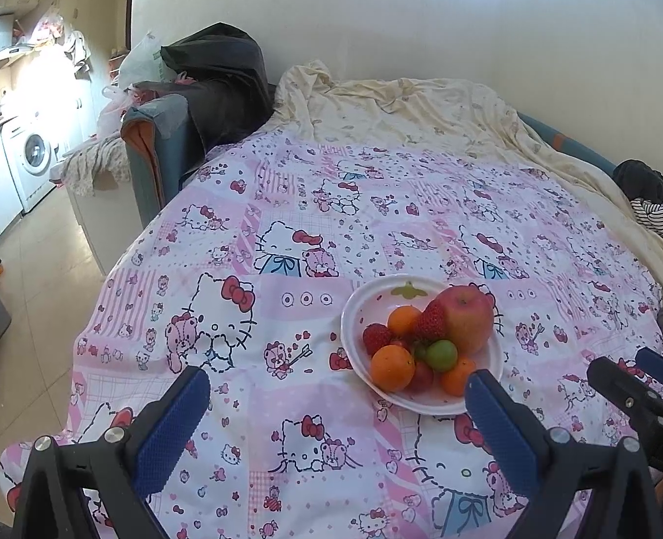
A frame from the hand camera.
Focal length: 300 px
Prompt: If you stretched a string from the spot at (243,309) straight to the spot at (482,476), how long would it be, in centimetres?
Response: 30

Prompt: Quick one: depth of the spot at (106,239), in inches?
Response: 29

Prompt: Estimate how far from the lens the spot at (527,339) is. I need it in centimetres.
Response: 34

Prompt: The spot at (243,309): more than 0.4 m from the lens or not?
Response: no

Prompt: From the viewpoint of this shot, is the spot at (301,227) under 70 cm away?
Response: yes

